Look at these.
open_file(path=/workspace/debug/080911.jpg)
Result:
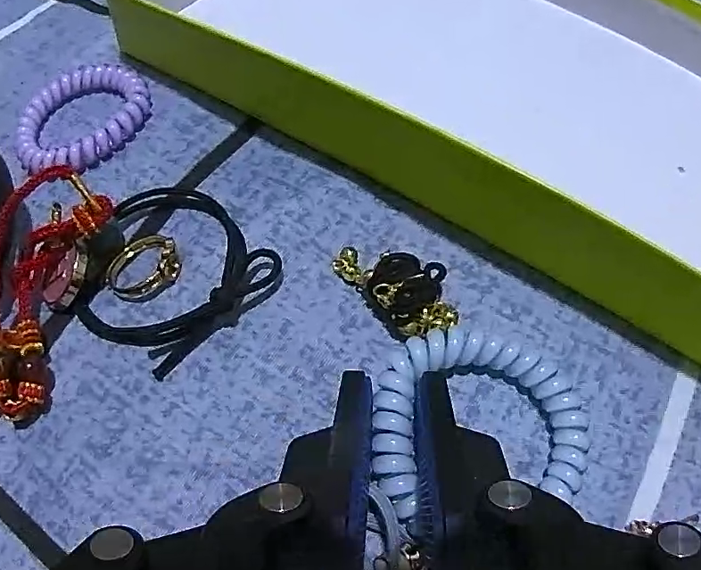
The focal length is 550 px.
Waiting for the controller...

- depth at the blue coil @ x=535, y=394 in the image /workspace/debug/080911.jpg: 5.1 inches.
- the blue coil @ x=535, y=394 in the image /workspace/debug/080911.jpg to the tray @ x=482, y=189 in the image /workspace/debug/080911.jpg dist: 2.1 inches.
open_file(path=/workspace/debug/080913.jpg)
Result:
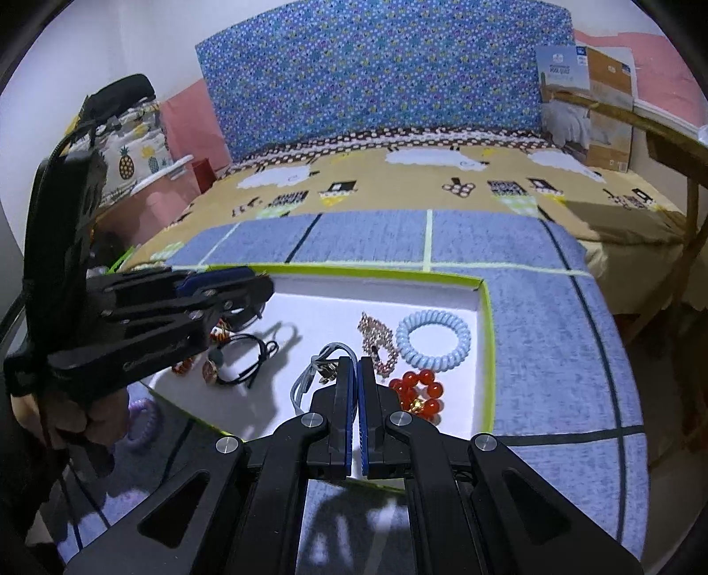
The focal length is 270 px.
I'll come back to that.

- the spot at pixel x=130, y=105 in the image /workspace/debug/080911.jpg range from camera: 6.8 inches.
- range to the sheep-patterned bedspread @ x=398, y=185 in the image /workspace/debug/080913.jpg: 24.6 inches.
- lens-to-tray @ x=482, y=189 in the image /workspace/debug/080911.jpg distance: 5.3 inches.
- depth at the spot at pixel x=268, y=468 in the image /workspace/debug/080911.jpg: 4.8 inches.
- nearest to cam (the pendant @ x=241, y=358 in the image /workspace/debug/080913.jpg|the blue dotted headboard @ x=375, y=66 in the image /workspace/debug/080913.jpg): The pendant.
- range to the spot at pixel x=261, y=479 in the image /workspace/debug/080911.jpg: 4.7 inches.
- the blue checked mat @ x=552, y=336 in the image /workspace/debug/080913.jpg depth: 6.7 inches.
